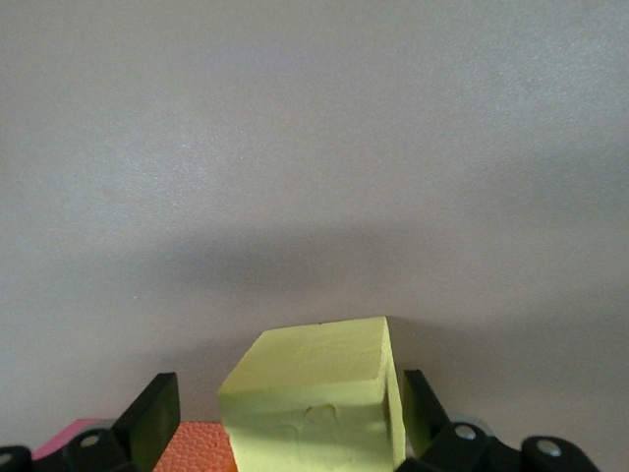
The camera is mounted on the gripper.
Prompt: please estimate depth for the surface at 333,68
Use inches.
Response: It's 6.6 in away.

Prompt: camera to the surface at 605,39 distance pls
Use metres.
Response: 0.145 m.

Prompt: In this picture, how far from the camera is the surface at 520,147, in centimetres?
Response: Somewhere near 15.8 cm.

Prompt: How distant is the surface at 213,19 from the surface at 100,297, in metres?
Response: Just about 0.160 m.

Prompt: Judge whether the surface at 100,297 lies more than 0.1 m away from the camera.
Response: yep

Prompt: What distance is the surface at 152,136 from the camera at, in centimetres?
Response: I'd say 19.1 cm.

